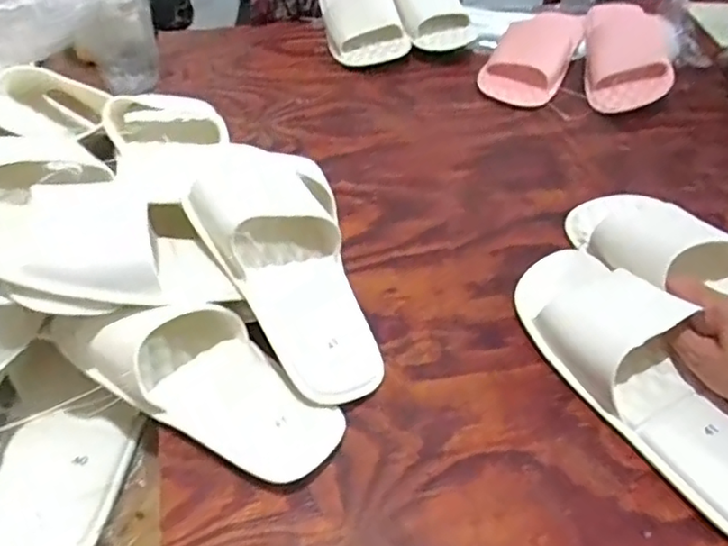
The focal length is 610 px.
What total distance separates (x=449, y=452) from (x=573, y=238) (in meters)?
0.253

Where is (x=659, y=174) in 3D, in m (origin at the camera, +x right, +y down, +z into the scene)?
(0.318, -0.106, 0.651)

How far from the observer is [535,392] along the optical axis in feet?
1.474

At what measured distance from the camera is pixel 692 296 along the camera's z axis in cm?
45.1

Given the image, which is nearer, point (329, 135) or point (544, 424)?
point (544, 424)

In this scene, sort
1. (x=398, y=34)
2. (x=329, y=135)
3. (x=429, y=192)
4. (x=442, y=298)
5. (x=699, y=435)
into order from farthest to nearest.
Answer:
(x=398, y=34) > (x=329, y=135) > (x=429, y=192) > (x=442, y=298) > (x=699, y=435)

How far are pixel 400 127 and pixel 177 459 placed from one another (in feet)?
1.467

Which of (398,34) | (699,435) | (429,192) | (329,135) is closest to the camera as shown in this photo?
(699,435)

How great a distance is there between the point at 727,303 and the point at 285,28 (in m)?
0.706

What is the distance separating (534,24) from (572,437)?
0.593 meters

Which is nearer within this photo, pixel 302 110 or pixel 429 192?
pixel 429 192

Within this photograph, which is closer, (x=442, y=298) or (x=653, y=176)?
(x=442, y=298)

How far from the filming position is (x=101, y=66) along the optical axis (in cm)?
81.8

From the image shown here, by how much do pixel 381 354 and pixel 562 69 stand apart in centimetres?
50.0

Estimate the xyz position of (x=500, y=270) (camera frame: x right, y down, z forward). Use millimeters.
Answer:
(124, -2, 554)

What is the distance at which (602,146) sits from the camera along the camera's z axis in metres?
0.682

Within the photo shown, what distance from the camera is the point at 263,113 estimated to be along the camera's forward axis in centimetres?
72.7

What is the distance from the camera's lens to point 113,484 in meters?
0.449

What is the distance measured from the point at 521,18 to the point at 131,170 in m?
0.575

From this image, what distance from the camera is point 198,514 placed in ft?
1.269

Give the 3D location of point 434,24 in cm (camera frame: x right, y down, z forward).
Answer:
(9.4, -33.0, 81.7)

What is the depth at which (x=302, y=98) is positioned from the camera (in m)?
0.748

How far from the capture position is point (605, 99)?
0.732 metres
